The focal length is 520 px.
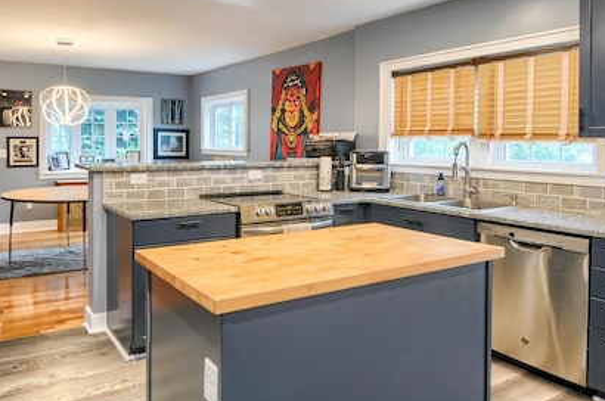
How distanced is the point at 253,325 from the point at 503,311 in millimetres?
2233

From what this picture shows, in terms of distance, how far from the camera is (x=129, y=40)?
5.61 m

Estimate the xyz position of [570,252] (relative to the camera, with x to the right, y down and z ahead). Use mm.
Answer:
(1387, 271, 2862)

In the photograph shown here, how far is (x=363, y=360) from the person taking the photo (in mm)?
1709

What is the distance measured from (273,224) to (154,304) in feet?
5.69

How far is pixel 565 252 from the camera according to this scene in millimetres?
2880

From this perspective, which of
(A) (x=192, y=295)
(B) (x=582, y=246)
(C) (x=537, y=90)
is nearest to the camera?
(A) (x=192, y=295)

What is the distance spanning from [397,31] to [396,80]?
0.40m

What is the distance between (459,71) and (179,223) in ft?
7.95

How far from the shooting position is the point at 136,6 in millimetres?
4210

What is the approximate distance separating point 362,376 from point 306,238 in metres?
0.65

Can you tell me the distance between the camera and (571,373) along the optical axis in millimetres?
2919

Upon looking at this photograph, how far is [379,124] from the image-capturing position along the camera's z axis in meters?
4.69

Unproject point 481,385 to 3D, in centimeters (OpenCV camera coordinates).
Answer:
(69, 72, 210)

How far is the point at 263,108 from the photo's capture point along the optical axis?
262 inches

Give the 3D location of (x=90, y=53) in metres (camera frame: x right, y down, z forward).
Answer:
(-2.71, -1.88, 6.42)

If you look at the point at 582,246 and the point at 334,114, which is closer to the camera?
the point at 582,246

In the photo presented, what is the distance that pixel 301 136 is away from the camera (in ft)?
19.6

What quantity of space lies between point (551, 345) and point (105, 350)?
8.61 feet

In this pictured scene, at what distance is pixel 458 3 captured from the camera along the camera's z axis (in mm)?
3968

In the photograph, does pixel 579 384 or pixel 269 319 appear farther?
pixel 579 384

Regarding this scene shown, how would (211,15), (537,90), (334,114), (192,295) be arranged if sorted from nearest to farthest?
(192,295), (537,90), (211,15), (334,114)

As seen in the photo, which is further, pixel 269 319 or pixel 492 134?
pixel 492 134
